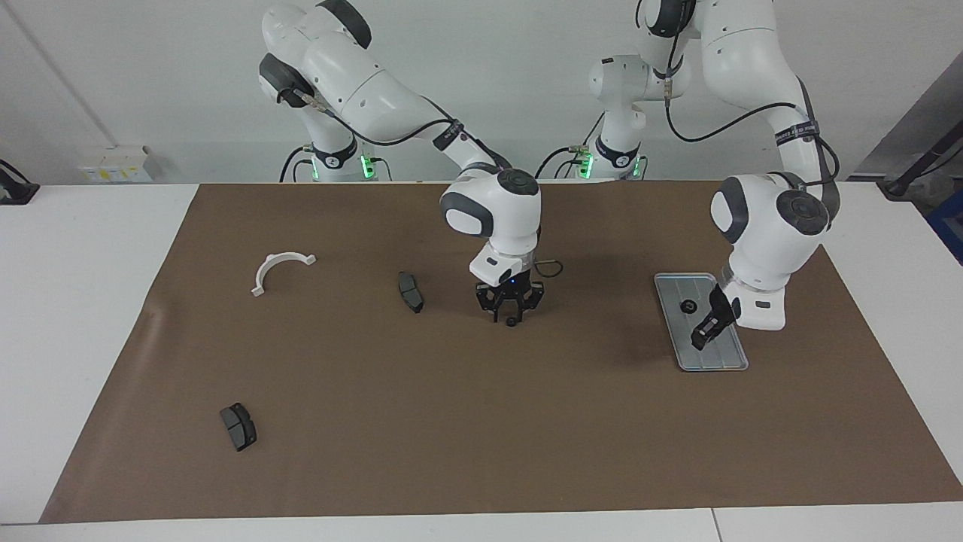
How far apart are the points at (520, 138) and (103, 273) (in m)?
1.462
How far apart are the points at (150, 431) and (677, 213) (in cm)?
124.0
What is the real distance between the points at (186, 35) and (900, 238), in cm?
216.8
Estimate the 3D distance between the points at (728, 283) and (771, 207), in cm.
14.1
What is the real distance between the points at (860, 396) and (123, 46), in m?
2.262
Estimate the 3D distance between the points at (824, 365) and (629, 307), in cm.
40.5
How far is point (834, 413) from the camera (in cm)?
89.7
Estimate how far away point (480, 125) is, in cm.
185.6
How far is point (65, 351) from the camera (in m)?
0.931
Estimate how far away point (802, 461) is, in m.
0.842
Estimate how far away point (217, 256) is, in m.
1.081
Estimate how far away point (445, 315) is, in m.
1.002
